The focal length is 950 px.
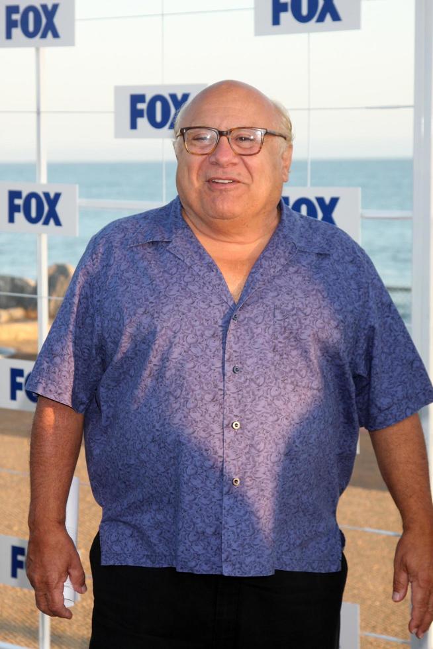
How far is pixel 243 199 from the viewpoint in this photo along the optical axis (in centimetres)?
172

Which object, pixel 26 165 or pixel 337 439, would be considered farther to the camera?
pixel 26 165

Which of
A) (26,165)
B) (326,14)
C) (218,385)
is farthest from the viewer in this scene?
(26,165)

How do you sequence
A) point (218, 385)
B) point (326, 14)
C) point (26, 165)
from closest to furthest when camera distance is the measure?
point (218, 385), point (326, 14), point (26, 165)

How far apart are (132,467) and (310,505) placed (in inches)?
13.4

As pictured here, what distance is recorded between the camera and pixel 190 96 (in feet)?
8.05

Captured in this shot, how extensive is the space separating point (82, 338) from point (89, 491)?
424 centimetres

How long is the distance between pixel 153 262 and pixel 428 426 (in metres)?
0.94

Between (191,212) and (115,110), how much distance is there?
825 millimetres

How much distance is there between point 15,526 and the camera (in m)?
5.12

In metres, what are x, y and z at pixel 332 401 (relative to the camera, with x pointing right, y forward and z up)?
(0.22, 1.78, -0.14)

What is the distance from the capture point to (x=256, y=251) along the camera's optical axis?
180 cm

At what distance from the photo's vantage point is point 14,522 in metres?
5.22

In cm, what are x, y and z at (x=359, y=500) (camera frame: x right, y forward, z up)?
(97, 645, -120)

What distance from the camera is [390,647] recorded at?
3.57m

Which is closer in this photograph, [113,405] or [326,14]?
[113,405]

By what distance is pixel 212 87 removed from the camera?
176cm

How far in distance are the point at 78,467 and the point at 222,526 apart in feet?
17.3

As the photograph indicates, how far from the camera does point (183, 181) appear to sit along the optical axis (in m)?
1.77

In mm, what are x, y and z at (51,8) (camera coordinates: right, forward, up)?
(-452, 2615, 867)

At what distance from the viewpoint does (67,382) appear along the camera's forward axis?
5.83 ft

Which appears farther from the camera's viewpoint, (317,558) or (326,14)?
(326,14)

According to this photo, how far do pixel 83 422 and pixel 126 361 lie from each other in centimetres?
19
